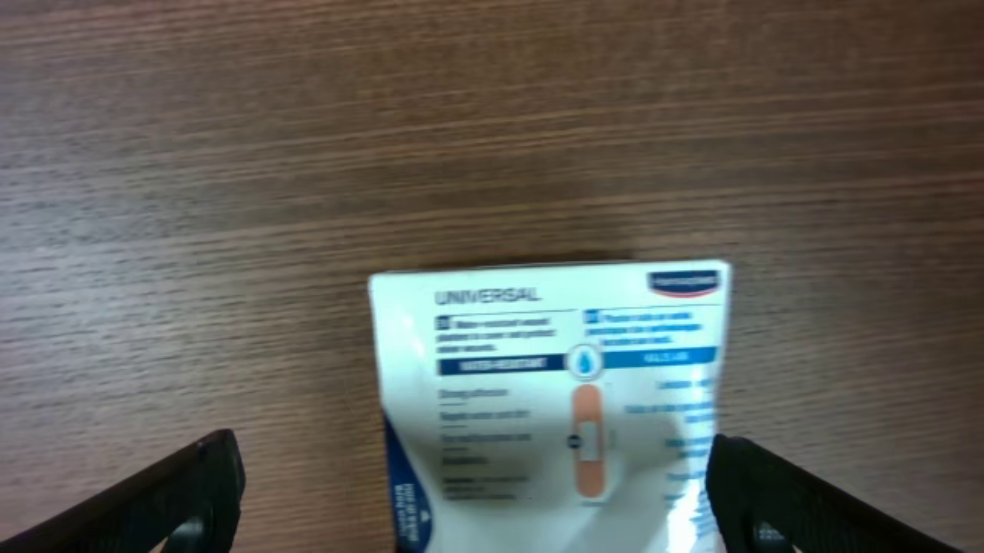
the white plaster box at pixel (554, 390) along-axis offset from the fingertips = 1.6 cm.
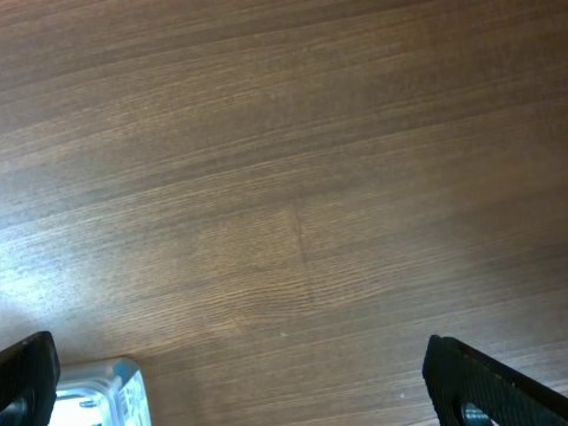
the container at pixel (107, 397) along-axis offset from the fingertips = 12.5 cm.
